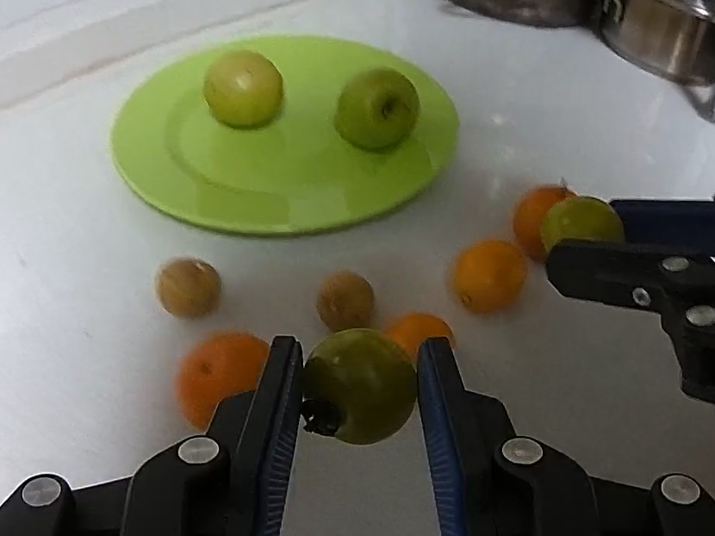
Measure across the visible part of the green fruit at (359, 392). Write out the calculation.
Physical size ≈ 2.8 cm
Edges: (358, 445), (362, 327)
Size in pixels = √((362 - 358)² + (445 - 327)²) = 118 px
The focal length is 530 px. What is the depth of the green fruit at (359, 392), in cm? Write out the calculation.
Depth = focal length · physical size / size in pixels = 530 · 2.8 / 118 = 12.6 cm
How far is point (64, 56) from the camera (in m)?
0.388
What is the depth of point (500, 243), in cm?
24.5
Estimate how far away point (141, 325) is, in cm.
23.2
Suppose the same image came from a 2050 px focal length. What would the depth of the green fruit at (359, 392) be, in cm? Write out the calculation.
Depth = focal length · physical size / size in pixels = 2050 · 2.8 / 118 = 48.6 cm
